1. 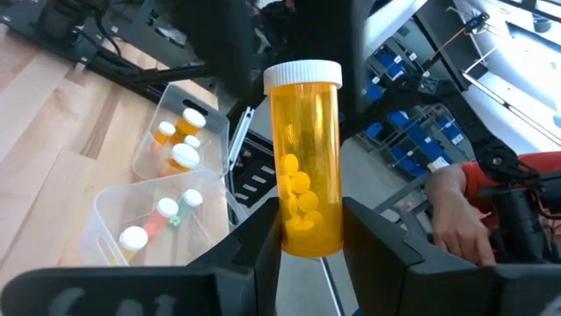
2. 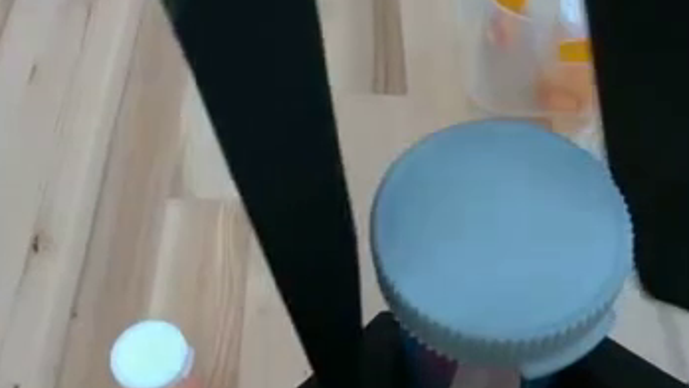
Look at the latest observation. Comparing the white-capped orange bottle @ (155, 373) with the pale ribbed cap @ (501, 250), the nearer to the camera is the pale ribbed cap.
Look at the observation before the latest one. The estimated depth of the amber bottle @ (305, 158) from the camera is 3.8 in.
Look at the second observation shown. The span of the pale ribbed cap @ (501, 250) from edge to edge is 1.0 in.
